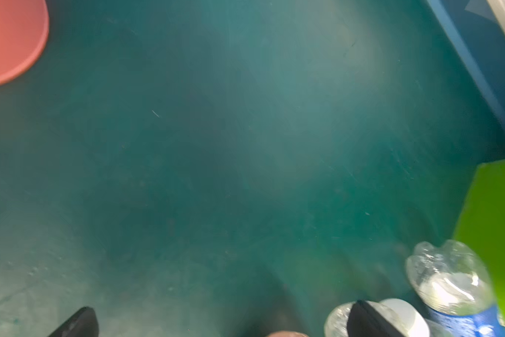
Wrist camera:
Please tell me how far I should go up or down in the tool frame to center on the white cap @ x=413, y=320.
[A] down 11.5 cm
[B] up 11.5 cm
A
how much to nudge the hand left or right for the white cap @ x=413, y=320
[A] left 16.8 cm
[B] right 16.8 cm
B
